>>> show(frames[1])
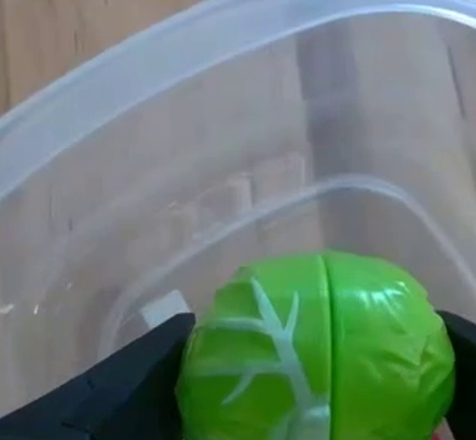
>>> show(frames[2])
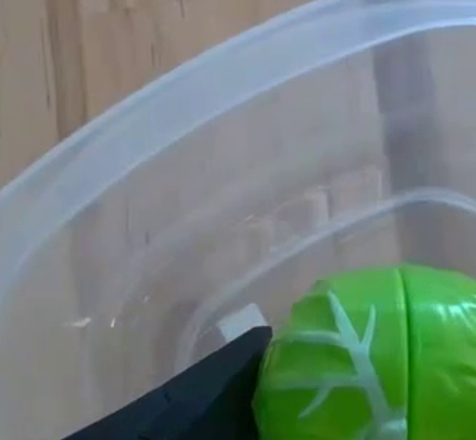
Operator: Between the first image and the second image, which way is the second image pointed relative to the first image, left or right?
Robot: Left
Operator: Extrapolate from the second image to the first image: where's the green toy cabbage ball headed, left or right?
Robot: Left
